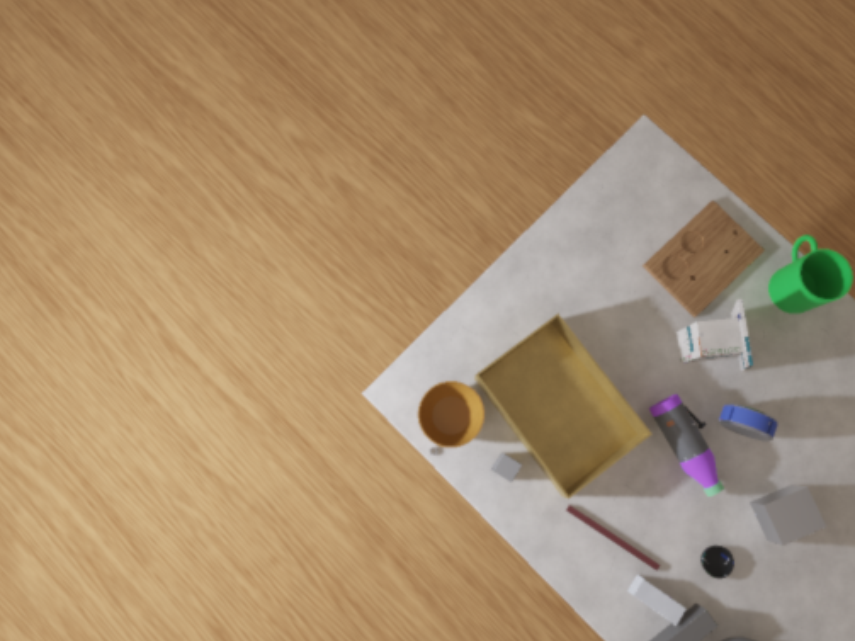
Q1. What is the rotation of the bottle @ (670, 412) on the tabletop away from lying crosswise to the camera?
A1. ~62°

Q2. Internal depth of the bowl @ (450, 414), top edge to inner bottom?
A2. ~5.0 cm

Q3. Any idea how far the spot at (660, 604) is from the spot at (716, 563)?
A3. ~12.3 cm

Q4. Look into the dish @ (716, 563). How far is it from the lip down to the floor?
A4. ~1.3 cm

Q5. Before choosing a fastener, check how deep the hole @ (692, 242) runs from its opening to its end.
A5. ~0.5 cm

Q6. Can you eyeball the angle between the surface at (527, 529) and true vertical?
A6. ~90°

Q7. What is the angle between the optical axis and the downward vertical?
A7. ~10°

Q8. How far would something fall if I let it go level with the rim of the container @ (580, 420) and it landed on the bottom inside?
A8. ~7.1 cm

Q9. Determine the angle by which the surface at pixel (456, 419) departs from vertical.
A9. ~89°

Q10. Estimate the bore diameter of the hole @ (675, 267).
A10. ~4.5 cm

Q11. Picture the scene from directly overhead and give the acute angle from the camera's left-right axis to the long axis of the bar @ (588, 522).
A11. ~34°

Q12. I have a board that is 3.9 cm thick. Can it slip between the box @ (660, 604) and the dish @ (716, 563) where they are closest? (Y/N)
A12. Y

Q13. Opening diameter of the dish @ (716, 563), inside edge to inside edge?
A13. ~4.9 cm

